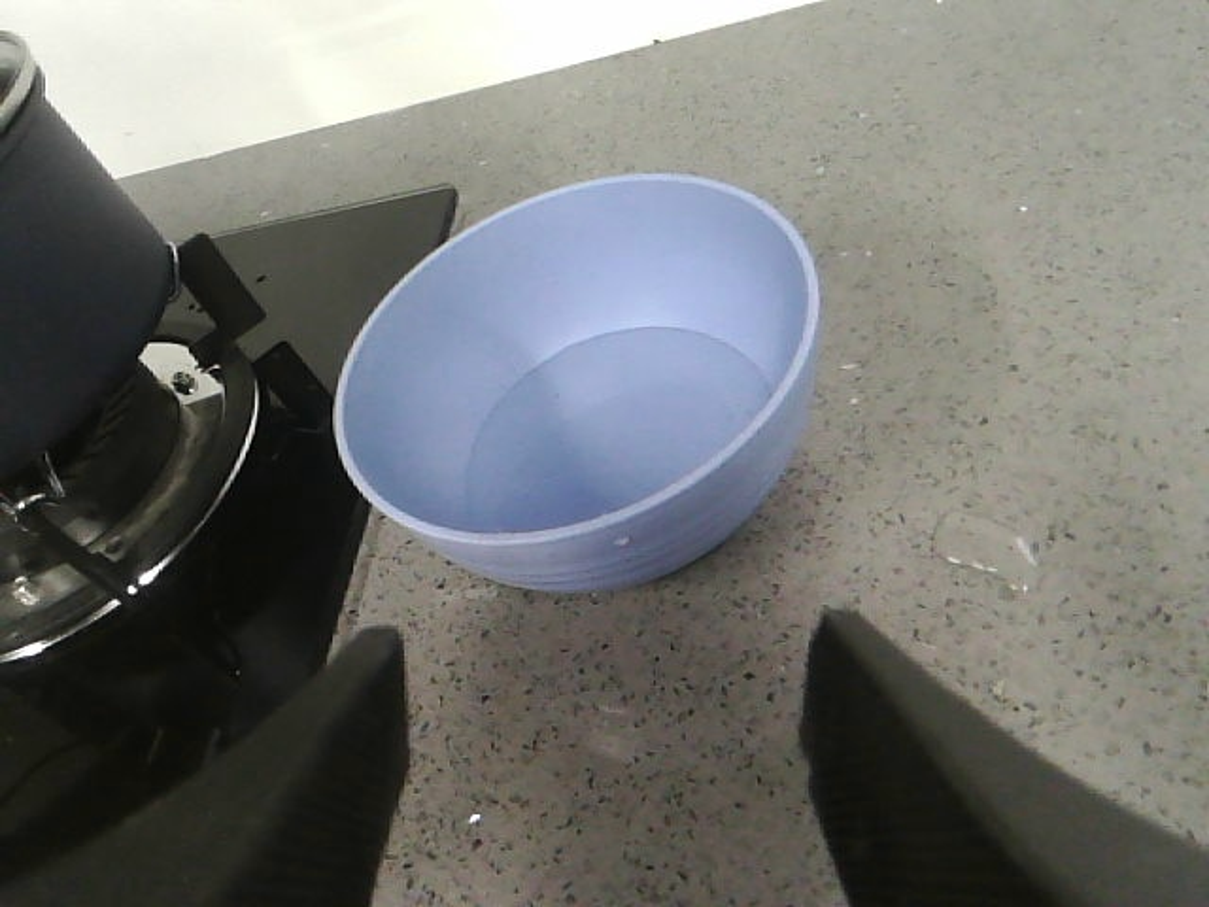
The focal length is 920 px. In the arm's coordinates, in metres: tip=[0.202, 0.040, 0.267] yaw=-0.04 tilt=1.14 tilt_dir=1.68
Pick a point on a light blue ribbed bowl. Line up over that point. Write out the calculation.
Light blue ribbed bowl: pixel (573, 397)
Spot straight below the gripper: below the image
Error right in the image ≈ -0.053 m
Error up in the image ≈ 0.187 m
Image right, in the arm's axes = (cos(yaw), sin(yaw)) = (cos(-0.04), sin(-0.04)) = (0.999, -0.040)
Image up, in the arm's axes = (-sin(yaw), cos(yaw)) = (0.040, 0.999)
Move = error right × image right + error up × image up = -0.053 × (0.999, -0.040) + 0.187 × (0.040, 0.999) = (-0.045, 0.189) m
New position = tip + move = (0.202, 0.040) + (-0.045, 0.189) = (0.157, 0.229) m
Distance to move = √((-0.045)² + 0.189²) = 0.194 m
Lined up before the move (within 0.02 m)? 0.194 ≥ 0.02, so no
